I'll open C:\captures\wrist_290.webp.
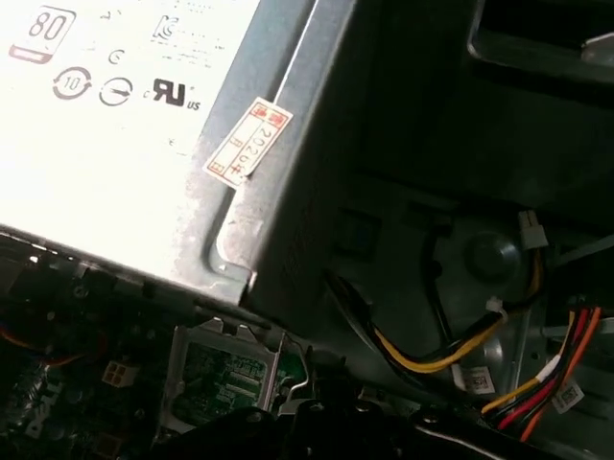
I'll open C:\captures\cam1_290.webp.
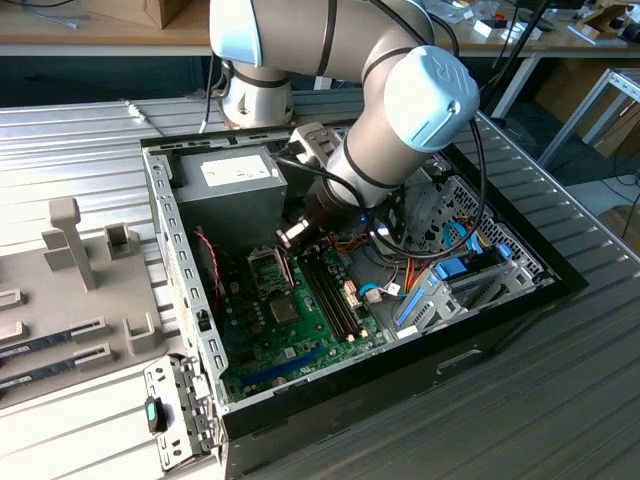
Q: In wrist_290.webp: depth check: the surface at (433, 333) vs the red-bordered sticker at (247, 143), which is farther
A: That would be the surface at (433, 333).
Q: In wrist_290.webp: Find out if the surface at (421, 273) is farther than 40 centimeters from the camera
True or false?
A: false
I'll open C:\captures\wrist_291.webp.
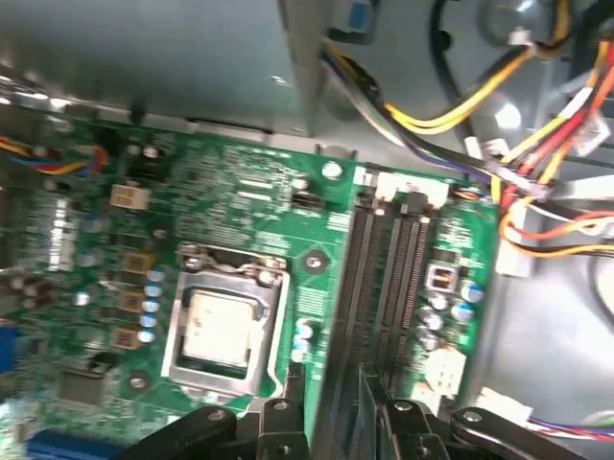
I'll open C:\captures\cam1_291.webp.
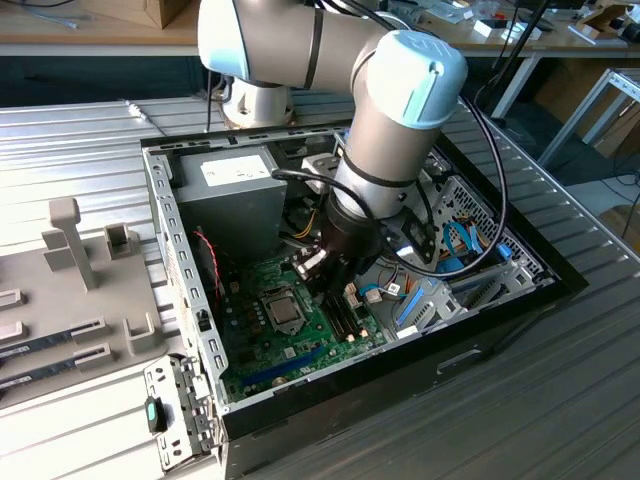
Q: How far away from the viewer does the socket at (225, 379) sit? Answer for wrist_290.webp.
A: I'd estimate 18.3 centimeters.
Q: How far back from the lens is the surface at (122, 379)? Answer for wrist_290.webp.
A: Roughly 17.3 centimeters.
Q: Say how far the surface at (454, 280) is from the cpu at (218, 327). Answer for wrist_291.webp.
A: Roughly 11.0 centimeters.
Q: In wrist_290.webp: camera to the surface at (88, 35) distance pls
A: The surface at (88, 35) sits about 6.6 centimeters away.
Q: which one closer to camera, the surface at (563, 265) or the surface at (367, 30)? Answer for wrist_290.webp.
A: The surface at (367, 30) is closer.
